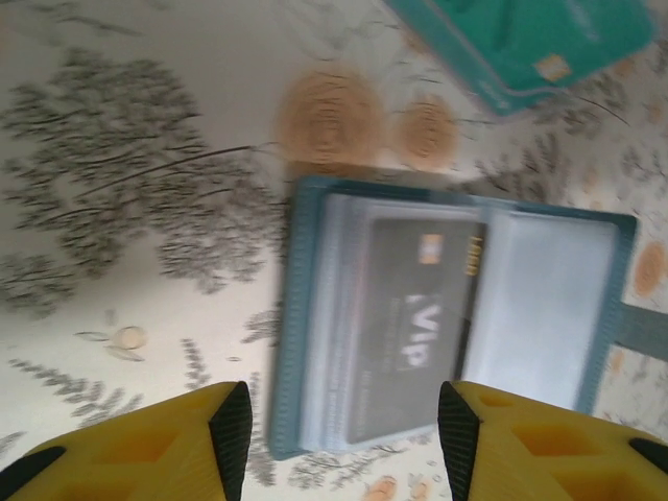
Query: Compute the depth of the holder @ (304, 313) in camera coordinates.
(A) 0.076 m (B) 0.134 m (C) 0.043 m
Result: (B)
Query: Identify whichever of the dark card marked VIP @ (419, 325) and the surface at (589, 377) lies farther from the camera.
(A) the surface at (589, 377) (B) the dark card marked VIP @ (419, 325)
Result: (A)
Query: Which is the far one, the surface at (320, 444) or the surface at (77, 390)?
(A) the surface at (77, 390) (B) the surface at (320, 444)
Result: (B)
